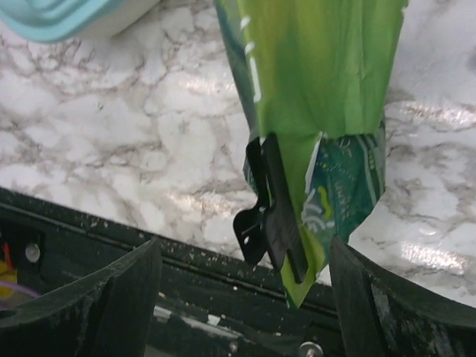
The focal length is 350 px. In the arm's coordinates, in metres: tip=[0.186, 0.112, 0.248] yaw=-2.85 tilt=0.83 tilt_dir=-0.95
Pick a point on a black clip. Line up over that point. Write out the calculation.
Black clip: at (270, 211)
Going straight down, the gripper lands at: (270, 230)
Offset right in the image: about -0.002 m
Offset up in the image: about 0.009 m
Image right, in the arm's axes = (cos(yaw), sin(yaw)) = (cos(-2.85), sin(-2.85)) = (-0.958, -0.287)
Image up, in the arm's axes = (-sin(yaw), cos(yaw)) = (0.287, -0.958)
Move = offset right * image right + offset up * image up = -0.002 * (-0.958, -0.287) + 0.009 * (0.287, -0.958) = (0.004, -0.008) m
New position = tip + move = (0.186, 0.112) + (0.004, -0.008) = (0.190, 0.104) m
Length of the move = sqrt(0.004^2 + (-0.008)^2) = 0.009 m
Lined up before the move (within 0.02 m)? 0.009 < 0.02, so yes
